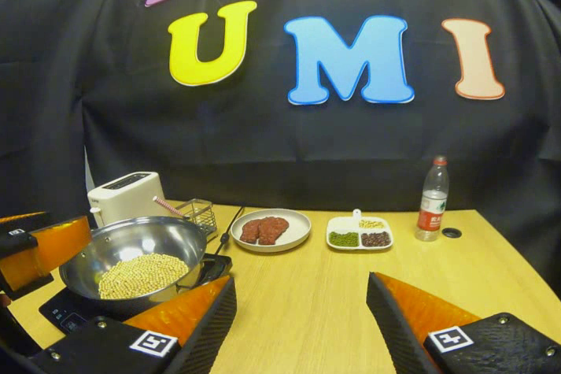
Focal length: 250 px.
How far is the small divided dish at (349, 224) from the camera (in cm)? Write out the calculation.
True size ≈ 16.7 cm
Edges: (326, 229), (390, 229)
Size in pixels = 390 - 326 = 64 px
Depth = focal length · true size / size in pixels = 250 · 16.7 / 64 = 65.2 cm
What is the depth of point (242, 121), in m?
0.746
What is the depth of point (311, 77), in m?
0.666
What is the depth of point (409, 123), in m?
0.647
